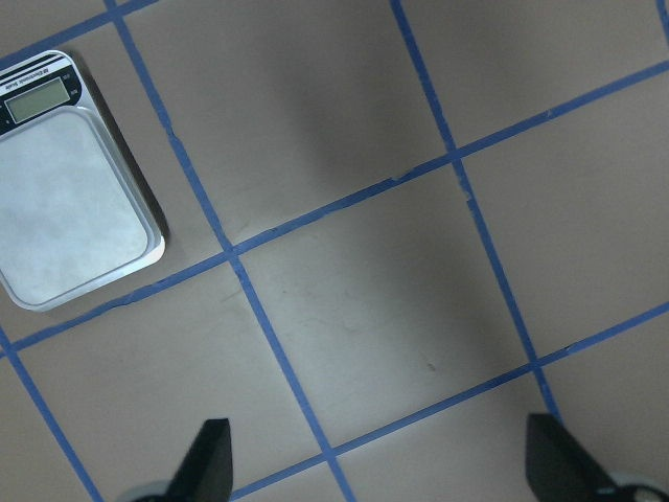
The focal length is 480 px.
- How much is the distance from the surface at [215, 206] to the surface at [294, 301]?
Options: 21.2 centimeters | 11.9 centimeters
- 11.9 centimeters
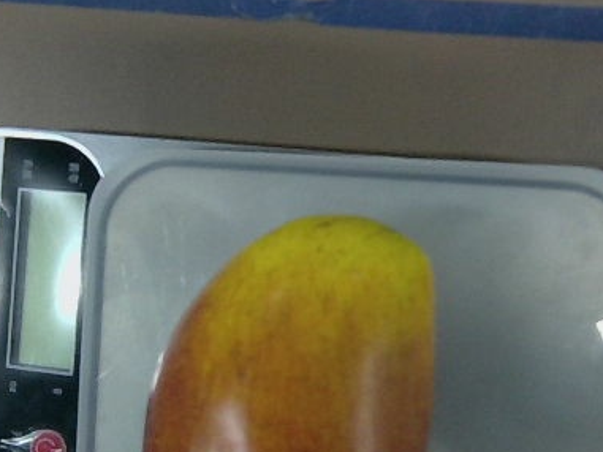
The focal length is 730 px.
- How much is the distance from the surface at [532, 160] to the surface at [197, 76]?
Options: 20.6 centimeters | 40.0 centimeters | 10.6 centimeters | 5.5 centimeters
- 10.6 centimeters
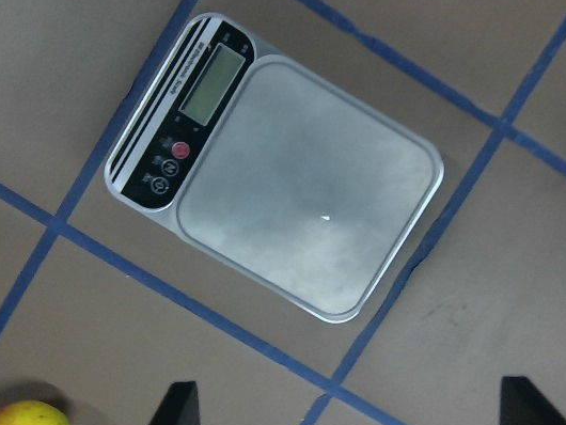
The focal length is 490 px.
- How much is the distance from the surface at [234, 305] to the surface at [335, 372]?
Options: 4.9 centimeters | 9.2 centimeters
- 9.2 centimeters
